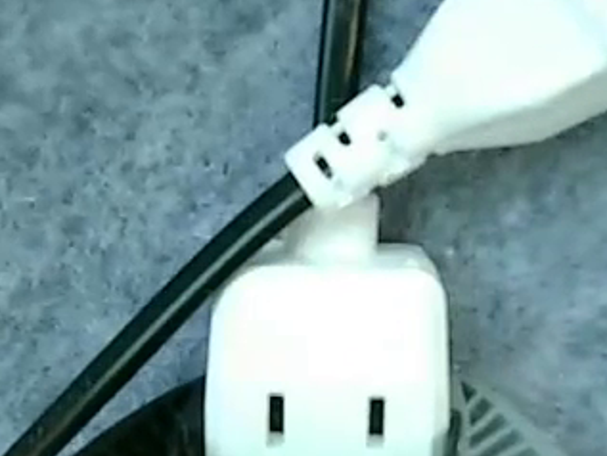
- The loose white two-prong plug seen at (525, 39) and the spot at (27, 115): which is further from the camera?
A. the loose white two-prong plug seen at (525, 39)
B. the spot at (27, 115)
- B. the spot at (27, 115)
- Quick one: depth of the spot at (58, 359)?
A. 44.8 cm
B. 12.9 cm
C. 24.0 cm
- B. 12.9 cm
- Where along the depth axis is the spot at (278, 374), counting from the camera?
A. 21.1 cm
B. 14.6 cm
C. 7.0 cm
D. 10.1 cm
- D. 10.1 cm
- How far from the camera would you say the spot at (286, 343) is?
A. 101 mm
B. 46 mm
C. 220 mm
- A. 101 mm
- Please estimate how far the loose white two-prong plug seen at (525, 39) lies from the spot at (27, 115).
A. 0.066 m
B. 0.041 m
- A. 0.066 m
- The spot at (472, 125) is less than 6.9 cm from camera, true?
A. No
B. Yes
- A. No
